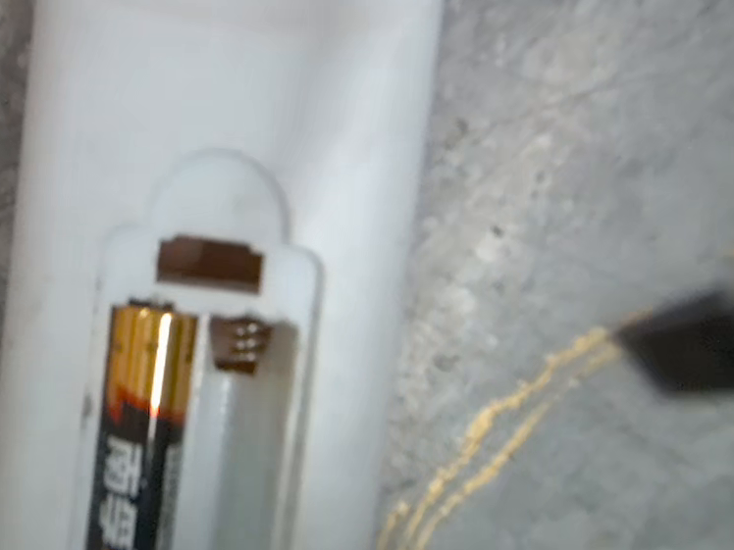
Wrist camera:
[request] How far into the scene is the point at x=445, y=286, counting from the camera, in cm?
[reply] 10.3 cm
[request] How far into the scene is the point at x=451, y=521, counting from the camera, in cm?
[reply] 10.7 cm
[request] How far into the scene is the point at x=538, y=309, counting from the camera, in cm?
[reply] 10.7 cm
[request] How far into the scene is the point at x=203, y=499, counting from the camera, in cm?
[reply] 7.8 cm
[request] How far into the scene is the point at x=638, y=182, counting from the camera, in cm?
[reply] 10.9 cm
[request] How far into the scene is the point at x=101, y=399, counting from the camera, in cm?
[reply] 7.1 cm
